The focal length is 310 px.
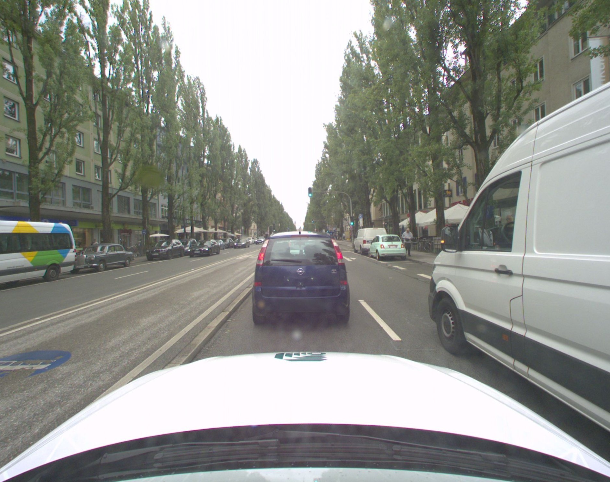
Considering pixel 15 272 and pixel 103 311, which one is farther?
pixel 15 272

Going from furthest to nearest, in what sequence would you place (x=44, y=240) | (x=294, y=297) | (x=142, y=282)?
1. (x=44, y=240)
2. (x=142, y=282)
3. (x=294, y=297)

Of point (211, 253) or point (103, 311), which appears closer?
point (103, 311)

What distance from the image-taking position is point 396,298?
23.8ft

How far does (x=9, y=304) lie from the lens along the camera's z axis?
8251 mm

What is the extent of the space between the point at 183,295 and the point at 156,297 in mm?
612

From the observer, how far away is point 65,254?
14.1 metres

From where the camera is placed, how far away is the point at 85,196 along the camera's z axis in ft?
106

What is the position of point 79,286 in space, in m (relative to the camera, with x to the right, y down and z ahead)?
(-8.29, 1.63, 11.33)

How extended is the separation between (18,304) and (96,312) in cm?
409

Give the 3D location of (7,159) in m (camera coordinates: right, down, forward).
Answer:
(-22.81, -6.14, 23.17)

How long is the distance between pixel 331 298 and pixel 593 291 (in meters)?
3.40

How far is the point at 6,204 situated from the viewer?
71.7ft

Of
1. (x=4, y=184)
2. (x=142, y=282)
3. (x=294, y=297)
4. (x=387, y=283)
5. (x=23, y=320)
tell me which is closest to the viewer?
(x=294, y=297)

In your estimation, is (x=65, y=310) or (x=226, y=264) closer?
(x=65, y=310)

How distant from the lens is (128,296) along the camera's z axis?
7810 millimetres

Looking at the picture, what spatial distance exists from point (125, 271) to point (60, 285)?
4736 mm

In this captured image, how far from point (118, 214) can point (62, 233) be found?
72.9ft

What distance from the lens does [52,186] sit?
1862 centimetres

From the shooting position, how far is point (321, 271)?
16.7 feet

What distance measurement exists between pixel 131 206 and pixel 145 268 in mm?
26277

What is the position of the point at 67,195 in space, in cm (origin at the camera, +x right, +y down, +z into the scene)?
(-2254, -427, 2895)

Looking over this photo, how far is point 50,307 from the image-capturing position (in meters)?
7.41
